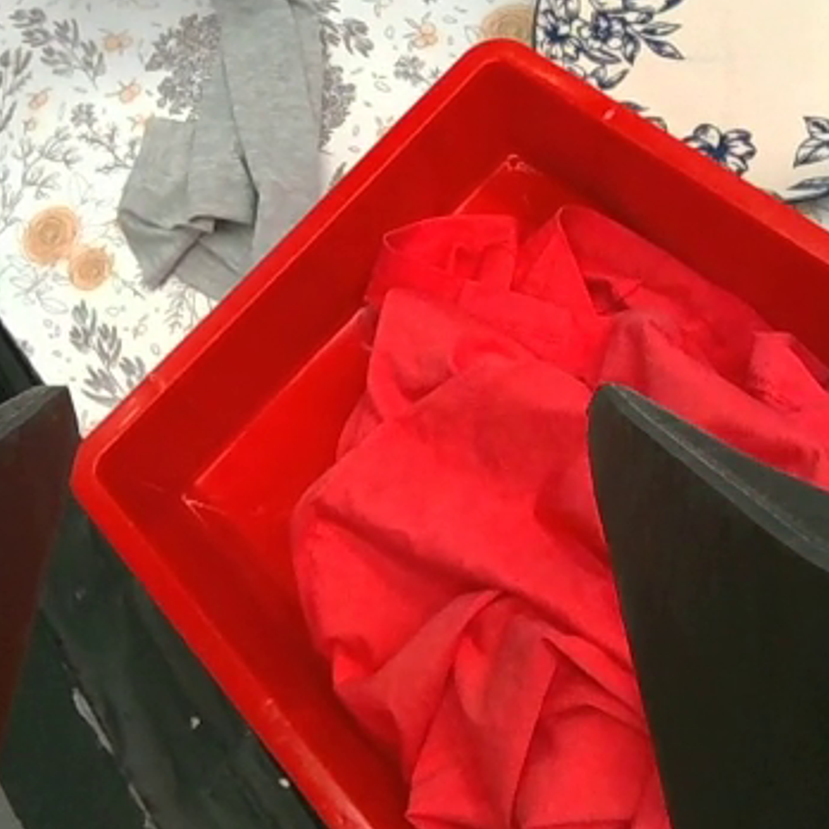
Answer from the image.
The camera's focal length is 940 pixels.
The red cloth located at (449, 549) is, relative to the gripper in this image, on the right.
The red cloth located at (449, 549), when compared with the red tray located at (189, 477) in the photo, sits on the right.
